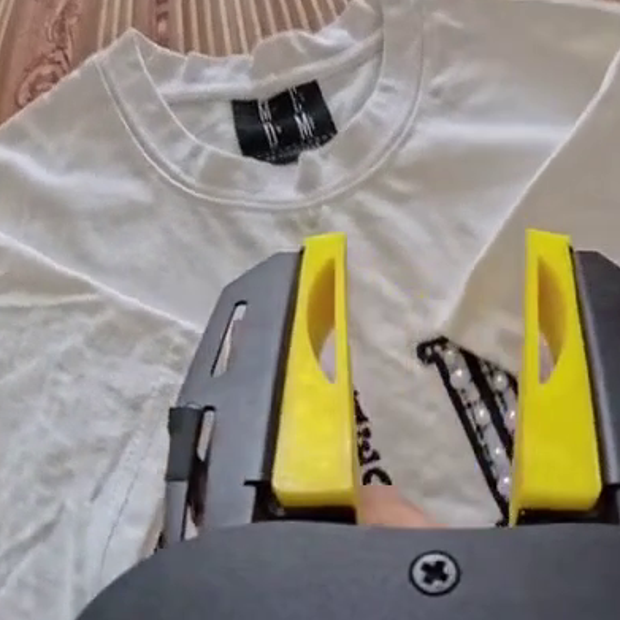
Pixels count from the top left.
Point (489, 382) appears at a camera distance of 33.6 cm.
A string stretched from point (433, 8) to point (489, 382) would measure 39.5 cm.
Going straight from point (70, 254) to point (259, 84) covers 23.8 cm.
